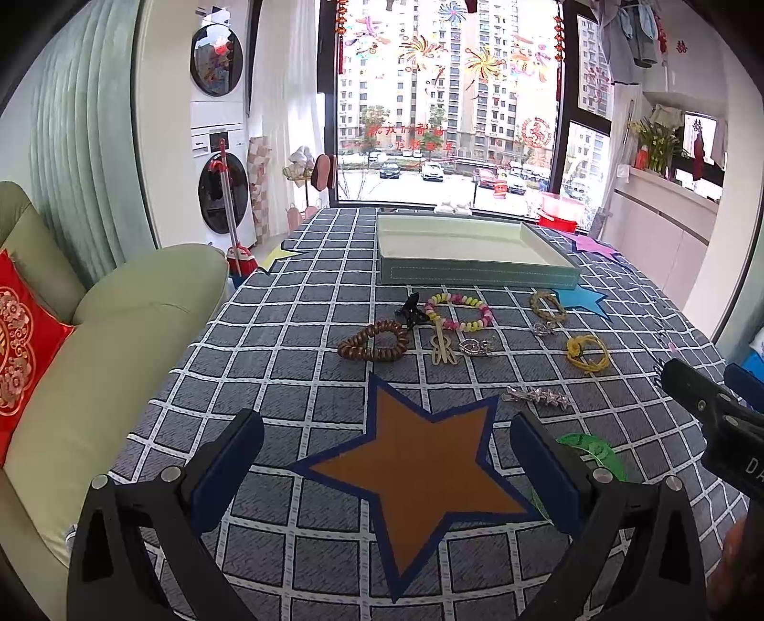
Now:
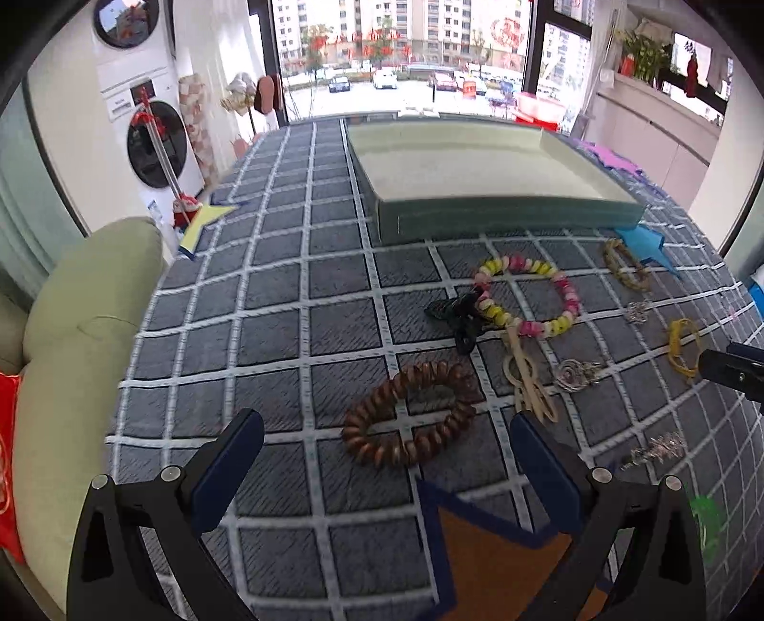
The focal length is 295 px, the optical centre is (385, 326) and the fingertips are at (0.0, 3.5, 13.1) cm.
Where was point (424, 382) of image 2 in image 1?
[382, 329]
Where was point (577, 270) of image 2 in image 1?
[502, 306]
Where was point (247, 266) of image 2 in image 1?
[304, 283]
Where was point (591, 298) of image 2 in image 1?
[506, 320]
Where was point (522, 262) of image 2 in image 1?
[459, 297]
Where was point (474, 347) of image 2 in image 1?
[416, 329]
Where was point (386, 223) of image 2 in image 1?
[384, 271]
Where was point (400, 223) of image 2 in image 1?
[392, 271]
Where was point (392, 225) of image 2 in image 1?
[387, 272]
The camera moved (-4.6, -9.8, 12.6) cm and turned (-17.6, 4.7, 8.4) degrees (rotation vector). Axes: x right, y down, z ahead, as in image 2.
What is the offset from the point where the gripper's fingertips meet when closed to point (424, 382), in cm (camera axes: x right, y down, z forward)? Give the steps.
In image 1: (382, 329)
Lens distortion: small
Corrected for the turn = (382, 329) rotated by (17.6, -4.7, -8.4) degrees = (351, 238)
Parallax in y = 238 - 382 = -144 px
Pixels from centre = 238 - 326 = -88 px
Depth = (focal length · move down - pixels from centre · move ahead) / parallax = (295 · (-9.8) - (-88) · 12.6) / (-144) = (-2891 - (-1108.8)) / (-144) = -1782.2 / (-144) = 12.4 cm
Right of the camera = (x - centre x) · depth / focal length = (424 - 385) · 12.4 / 295 = 1.6 cm
Down from the camera = (y - centre y) · depth / focal length = (382 - 326) · 12.4 / 295 = 2.4 cm
From the fingertips = (right, down, depth) - fingertips = (1.6, 2.4, 12.4) - (0.0, 3.5, 13.1) = (1.6, -1.1, -0.7) cm
Would the fingertips close on that exact spot? maybe
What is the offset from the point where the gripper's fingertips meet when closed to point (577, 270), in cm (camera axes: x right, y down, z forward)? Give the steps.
In image 1: (502, 306)
Lens distortion: too large to triangulate
Depth by eye ≈ 18.7 cm
Right of the camera ≈ 14.6 cm
Down from the camera ≈ -4.3 cm
From the fingertips = (right, down, depth) - fingertips = (14.6, -4.3, 18.7) - (0.0, 3.5, 13.1) = (14.6, -7.8, 5.6) cm
Would the fingertips close on that exact spot? no
